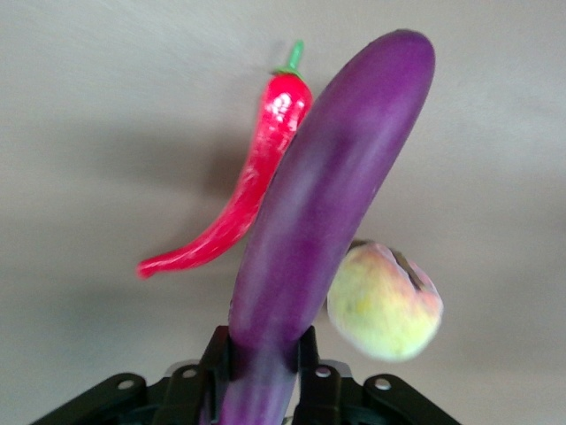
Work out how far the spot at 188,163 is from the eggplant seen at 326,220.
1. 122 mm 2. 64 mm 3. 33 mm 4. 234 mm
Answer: 1
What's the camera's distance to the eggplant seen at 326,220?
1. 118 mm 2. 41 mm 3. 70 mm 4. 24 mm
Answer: 1
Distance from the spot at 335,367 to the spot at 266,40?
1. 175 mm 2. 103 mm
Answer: 1
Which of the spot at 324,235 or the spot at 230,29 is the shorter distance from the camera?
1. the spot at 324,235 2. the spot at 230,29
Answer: 1
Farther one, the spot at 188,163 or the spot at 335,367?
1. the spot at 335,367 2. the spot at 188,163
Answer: 2
